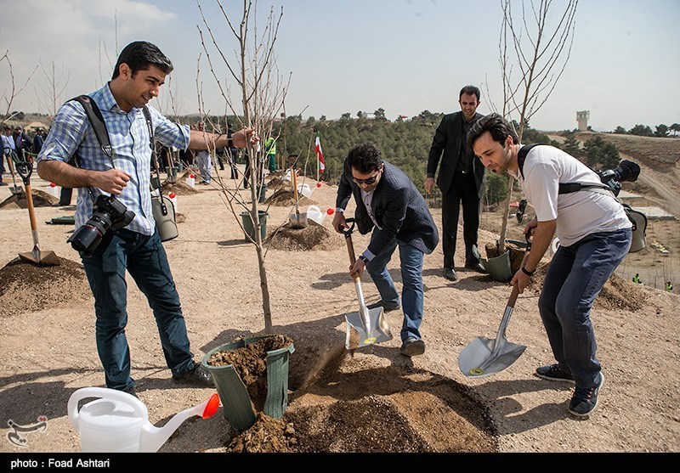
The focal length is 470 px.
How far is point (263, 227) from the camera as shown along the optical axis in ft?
22.6

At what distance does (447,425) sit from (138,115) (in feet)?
7.91

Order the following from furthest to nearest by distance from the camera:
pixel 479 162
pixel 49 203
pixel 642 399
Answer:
pixel 49 203, pixel 479 162, pixel 642 399

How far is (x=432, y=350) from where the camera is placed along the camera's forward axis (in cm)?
355

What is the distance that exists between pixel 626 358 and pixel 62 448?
11.9ft

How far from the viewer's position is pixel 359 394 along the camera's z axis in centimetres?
287

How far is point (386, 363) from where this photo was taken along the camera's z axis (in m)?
3.29

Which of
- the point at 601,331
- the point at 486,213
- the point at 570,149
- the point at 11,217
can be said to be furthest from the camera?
the point at 570,149

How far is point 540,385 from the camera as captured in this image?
3.04 meters

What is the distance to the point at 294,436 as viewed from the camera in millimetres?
2291

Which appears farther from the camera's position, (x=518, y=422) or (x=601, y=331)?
(x=601, y=331)

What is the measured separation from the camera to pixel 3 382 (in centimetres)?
314

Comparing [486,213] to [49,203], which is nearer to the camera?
[49,203]

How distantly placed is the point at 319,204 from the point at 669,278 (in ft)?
34.2

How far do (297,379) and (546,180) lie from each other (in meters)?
1.98

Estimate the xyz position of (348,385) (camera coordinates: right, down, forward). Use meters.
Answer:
(0.05, 0.95, 2.98)

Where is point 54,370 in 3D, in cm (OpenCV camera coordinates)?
(-198, 93, 328)

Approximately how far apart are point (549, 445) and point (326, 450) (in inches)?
46.3

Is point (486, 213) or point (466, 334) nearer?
point (466, 334)

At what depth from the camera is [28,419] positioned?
272 centimetres

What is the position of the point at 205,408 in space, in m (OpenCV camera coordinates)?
(-0.52, 0.67, 1.82)

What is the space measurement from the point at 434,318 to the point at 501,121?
83.4 inches

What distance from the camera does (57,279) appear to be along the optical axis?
4551 mm
